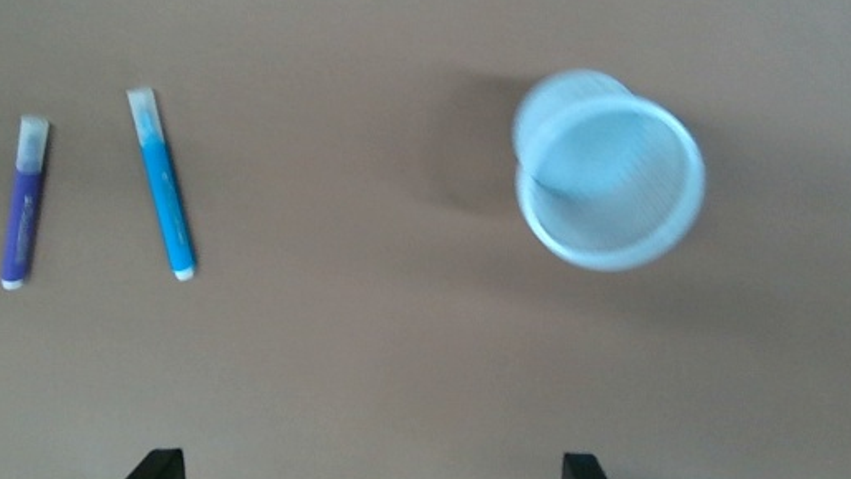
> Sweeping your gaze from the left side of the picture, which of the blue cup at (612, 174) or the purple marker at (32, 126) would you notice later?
the blue cup
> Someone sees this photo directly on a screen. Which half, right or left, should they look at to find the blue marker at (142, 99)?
left
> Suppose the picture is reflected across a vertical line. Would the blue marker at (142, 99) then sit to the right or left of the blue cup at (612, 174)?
right
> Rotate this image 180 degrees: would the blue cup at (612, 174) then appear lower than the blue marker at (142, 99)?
no
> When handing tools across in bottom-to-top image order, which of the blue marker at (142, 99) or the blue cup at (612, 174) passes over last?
the blue marker
